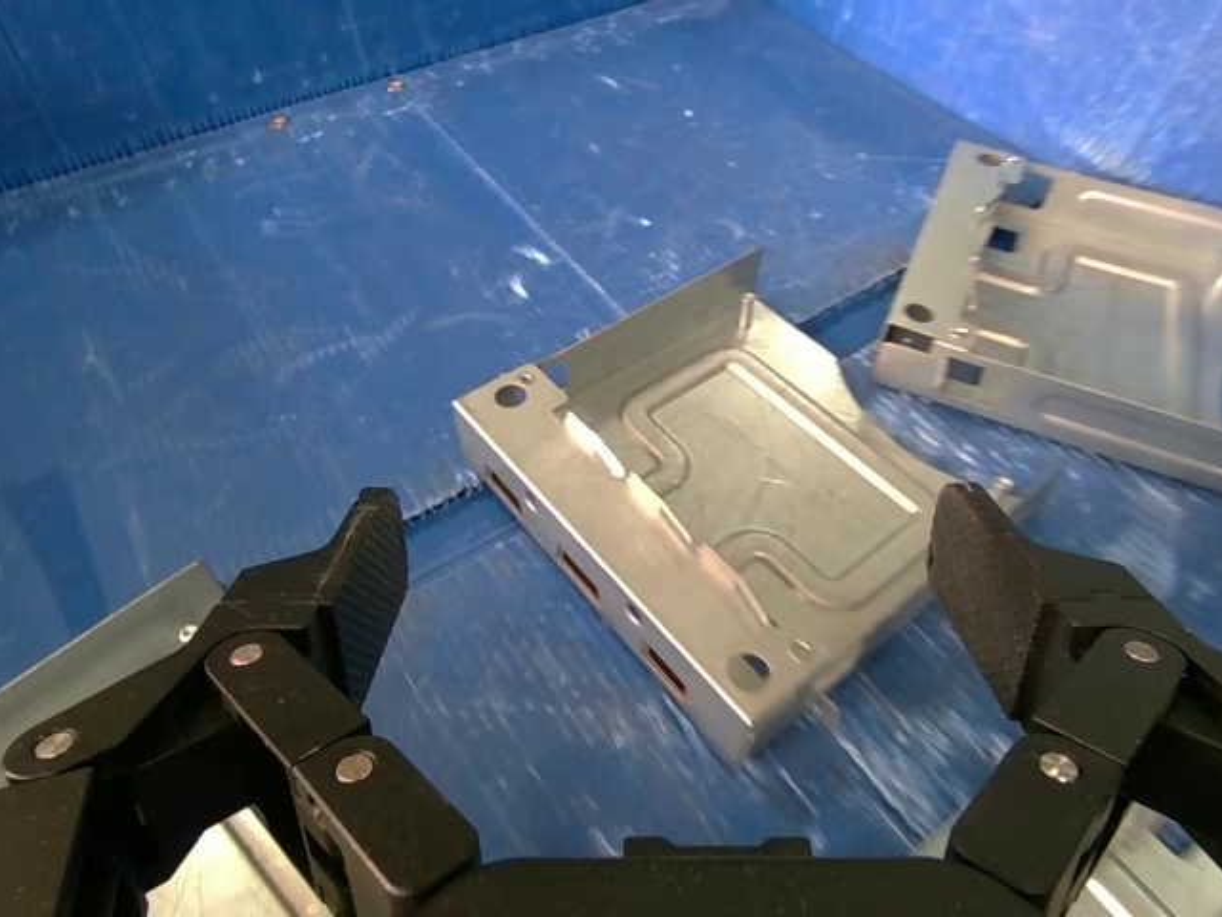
Q1. Does the bracket at (697, 472) fit in 20 centimetres of space side to side? Return a boolean.
A1. true

